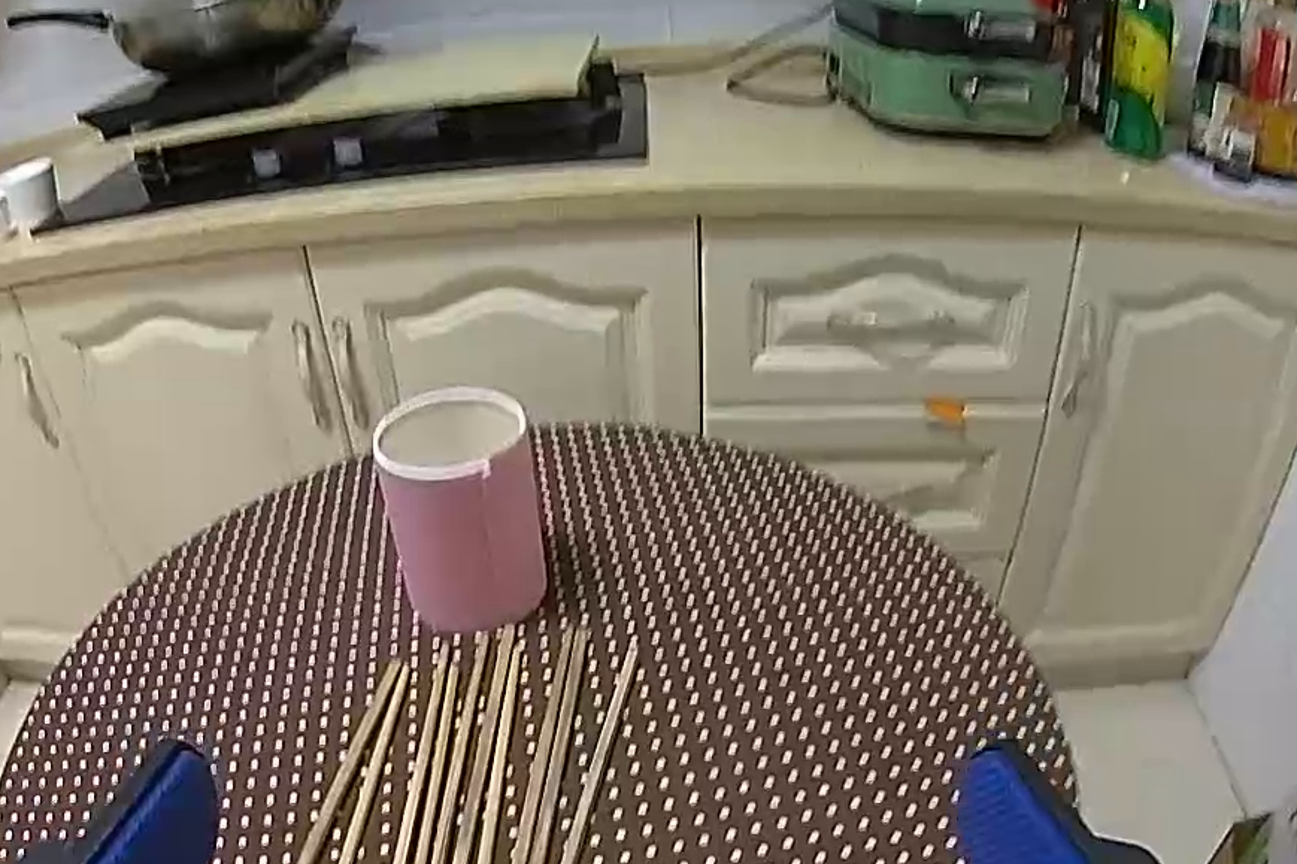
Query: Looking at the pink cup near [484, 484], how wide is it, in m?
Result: 0.076 m
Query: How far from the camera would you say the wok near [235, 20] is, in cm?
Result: 92.8 cm
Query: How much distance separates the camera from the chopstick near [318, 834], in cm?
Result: 38.3 cm
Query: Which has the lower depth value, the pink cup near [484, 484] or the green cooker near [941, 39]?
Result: the pink cup
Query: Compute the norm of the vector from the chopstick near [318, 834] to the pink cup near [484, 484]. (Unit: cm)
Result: 18.3 cm
